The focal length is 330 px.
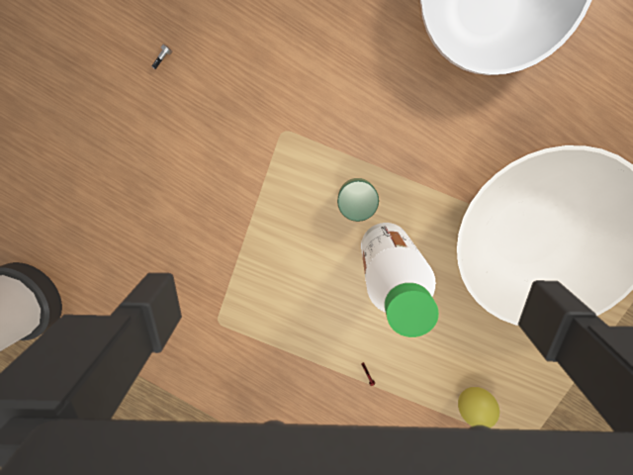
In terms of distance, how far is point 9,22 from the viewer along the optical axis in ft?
1.024

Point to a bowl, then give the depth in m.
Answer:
(551, 231), 0.312 m

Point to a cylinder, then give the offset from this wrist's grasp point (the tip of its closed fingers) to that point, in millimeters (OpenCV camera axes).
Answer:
(357,200), offset (26, -53, 190)

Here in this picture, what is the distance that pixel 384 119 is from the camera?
0.998 ft

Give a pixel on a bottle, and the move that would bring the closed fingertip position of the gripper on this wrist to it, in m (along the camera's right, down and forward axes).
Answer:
(399, 280), offset (0.042, 0.008, 0.105)

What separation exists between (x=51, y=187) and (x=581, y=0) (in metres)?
0.500

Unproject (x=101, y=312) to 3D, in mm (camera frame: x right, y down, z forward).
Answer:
(-250, 87, 384)

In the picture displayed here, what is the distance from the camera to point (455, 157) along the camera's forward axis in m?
0.307

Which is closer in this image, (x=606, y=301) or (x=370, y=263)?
(x=370, y=263)

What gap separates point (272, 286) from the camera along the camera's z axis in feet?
1.169

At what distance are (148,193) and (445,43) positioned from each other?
1.019 feet

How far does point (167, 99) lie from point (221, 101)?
53 mm

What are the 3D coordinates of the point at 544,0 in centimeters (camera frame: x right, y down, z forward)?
(18.1, -18.8, 26.2)

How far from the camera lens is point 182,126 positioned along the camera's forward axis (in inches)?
12.68

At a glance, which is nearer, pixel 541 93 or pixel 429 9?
pixel 429 9

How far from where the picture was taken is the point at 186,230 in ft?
1.145

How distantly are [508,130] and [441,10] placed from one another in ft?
0.384

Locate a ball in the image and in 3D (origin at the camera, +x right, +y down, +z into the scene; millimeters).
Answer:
(479, 407), at (163, 170, 332)

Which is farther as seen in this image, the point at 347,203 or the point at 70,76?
the point at 70,76

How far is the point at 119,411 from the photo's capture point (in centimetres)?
154.0

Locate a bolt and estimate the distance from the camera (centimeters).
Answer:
(368, 374), 36.8 centimeters

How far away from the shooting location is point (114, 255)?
364 mm
